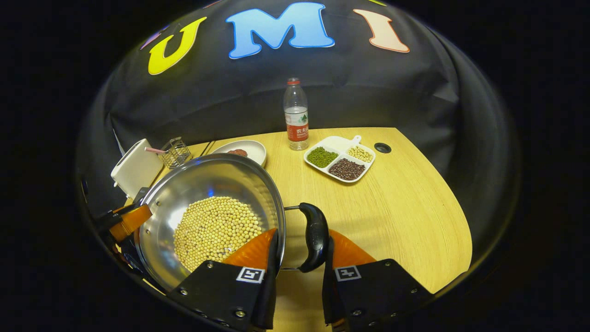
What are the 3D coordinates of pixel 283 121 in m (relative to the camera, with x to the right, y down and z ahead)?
(-0.045, -0.194, 0.504)

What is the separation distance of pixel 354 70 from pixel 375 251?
551mm

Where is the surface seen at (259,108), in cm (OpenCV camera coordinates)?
(-12.6, -24.4, 46.7)

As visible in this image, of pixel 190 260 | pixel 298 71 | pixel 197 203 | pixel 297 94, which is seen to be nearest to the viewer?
pixel 190 260

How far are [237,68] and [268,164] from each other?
1.273 feet

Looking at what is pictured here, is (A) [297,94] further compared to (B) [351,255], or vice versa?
(A) [297,94]

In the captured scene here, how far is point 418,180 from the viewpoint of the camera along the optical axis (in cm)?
27.4

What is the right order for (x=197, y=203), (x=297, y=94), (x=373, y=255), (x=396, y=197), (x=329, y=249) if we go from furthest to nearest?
(x=297, y=94), (x=396, y=197), (x=197, y=203), (x=373, y=255), (x=329, y=249)

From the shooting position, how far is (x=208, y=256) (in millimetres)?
148

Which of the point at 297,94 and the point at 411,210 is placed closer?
the point at 411,210

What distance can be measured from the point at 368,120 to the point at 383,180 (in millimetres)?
306

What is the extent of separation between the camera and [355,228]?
22.7 centimetres

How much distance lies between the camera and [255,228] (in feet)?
0.60

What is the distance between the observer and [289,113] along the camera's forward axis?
34.9 cm

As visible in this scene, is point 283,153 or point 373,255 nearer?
point 373,255

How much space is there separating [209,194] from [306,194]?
0.19 metres

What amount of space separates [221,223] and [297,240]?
0.13 metres

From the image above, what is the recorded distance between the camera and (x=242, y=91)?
41.9 centimetres

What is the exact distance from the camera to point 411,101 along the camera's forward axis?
15.00 inches

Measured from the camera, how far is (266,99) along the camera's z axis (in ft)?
1.46

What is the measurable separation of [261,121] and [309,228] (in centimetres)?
48.1

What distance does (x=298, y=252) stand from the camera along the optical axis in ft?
0.67

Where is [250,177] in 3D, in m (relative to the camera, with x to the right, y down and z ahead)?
(-0.064, 0.013, 0.200)
